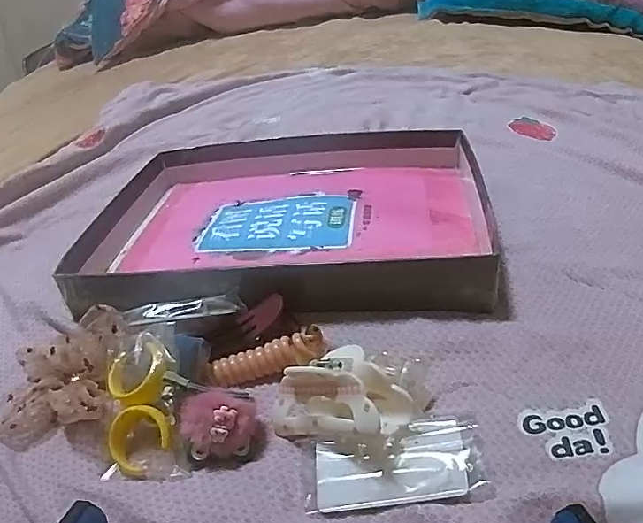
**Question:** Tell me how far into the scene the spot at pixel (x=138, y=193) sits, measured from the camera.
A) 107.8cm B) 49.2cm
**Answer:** B) 49.2cm

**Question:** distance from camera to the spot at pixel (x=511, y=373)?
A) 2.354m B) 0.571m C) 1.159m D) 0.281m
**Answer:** D) 0.281m

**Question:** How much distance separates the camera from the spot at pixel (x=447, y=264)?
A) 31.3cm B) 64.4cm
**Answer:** A) 31.3cm

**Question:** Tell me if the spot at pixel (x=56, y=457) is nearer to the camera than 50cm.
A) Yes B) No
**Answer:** A) Yes

